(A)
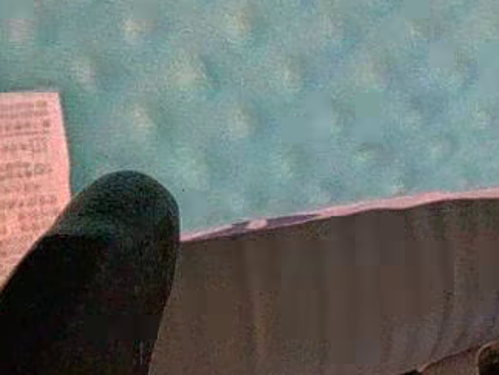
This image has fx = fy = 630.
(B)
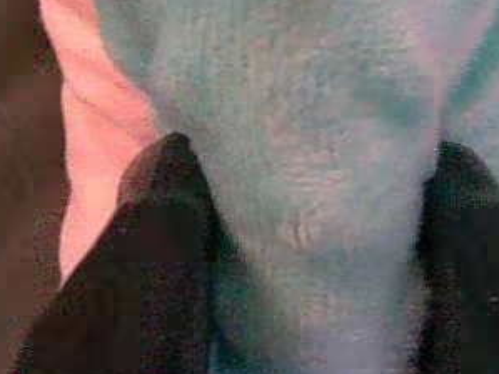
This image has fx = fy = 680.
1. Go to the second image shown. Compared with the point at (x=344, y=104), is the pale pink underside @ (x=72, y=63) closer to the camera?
no
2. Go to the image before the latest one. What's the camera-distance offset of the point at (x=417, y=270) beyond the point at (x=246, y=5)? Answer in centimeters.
11.0 cm
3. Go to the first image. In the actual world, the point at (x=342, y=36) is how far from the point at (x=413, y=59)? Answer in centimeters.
2.7 cm
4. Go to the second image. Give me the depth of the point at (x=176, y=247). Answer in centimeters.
6.7 cm
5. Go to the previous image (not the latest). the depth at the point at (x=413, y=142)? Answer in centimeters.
20.9 cm
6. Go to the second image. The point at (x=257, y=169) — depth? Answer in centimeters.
7.2 cm
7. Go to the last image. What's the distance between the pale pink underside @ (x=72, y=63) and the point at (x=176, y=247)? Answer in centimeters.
5.5 cm
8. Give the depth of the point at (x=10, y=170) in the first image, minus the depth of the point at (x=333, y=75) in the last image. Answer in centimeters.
10.7 cm
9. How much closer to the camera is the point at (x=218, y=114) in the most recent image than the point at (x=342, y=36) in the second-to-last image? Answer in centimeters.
12.0 cm
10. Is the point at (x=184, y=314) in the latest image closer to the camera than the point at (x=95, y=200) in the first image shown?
yes
